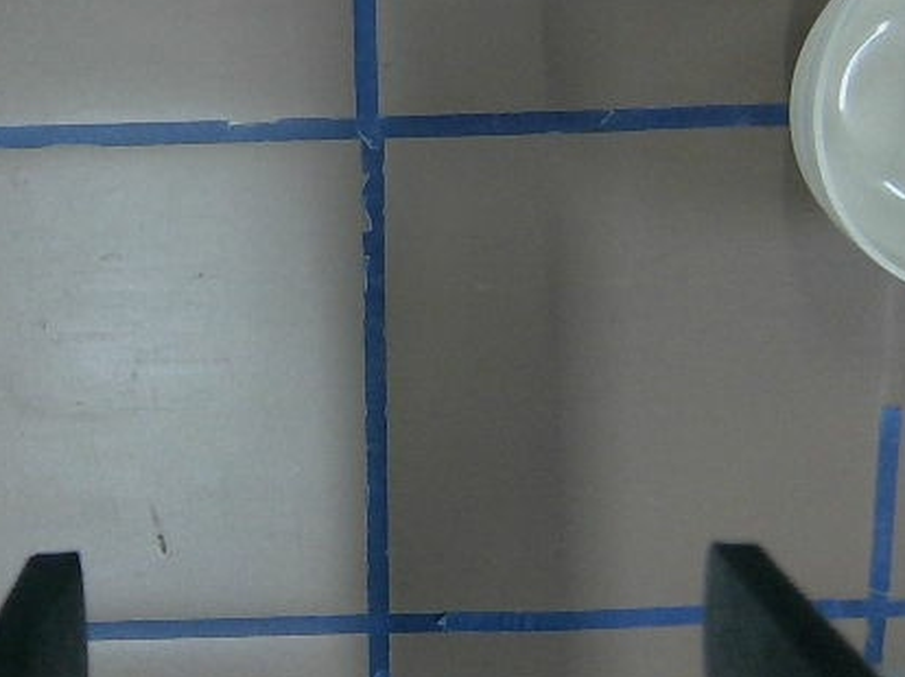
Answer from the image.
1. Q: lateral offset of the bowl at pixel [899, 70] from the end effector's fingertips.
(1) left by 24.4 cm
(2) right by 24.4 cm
2
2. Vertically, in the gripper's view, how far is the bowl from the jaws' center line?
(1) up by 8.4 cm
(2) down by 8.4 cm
1
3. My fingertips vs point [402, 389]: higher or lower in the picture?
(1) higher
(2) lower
2
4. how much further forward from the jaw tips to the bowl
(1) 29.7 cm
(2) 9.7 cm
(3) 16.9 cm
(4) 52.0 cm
1
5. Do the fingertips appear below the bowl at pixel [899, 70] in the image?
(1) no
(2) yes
2
